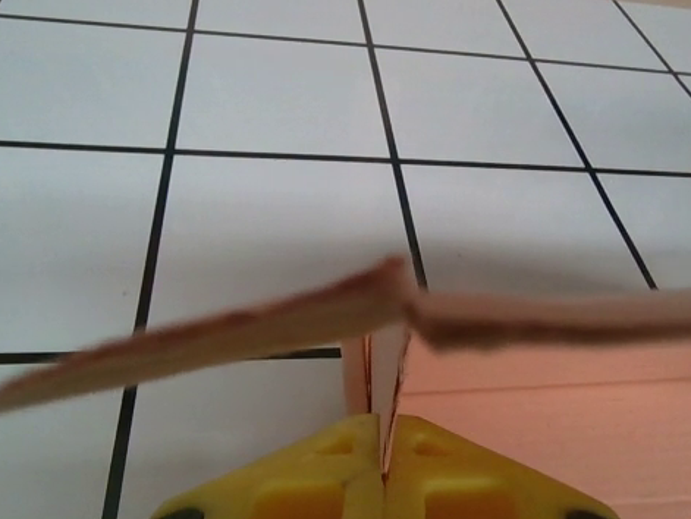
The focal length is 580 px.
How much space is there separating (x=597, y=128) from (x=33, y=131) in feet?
0.91

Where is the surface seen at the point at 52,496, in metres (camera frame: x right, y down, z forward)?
(-0.078, 0.063, 0.159)

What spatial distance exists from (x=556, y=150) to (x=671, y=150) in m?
0.07

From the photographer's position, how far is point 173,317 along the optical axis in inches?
7.83

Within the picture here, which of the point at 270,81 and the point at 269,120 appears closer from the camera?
the point at 269,120

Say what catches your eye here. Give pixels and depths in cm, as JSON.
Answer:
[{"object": "paper box", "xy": [609, 447], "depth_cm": 19.2}]

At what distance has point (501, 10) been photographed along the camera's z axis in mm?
381

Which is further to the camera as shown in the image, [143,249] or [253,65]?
[253,65]

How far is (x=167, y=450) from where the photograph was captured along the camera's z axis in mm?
170

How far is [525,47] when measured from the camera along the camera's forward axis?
35.4cm

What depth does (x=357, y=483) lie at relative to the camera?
71 mm

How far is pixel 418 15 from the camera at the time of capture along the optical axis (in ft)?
1.19

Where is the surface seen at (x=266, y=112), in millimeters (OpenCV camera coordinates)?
(-38, -71, 277)

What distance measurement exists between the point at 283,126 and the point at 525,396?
16.0 cm

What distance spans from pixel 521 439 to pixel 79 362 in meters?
0.14

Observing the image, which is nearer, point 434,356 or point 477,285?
point 434,356

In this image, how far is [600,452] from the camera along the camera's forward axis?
191 mm

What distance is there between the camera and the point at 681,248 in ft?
0.83
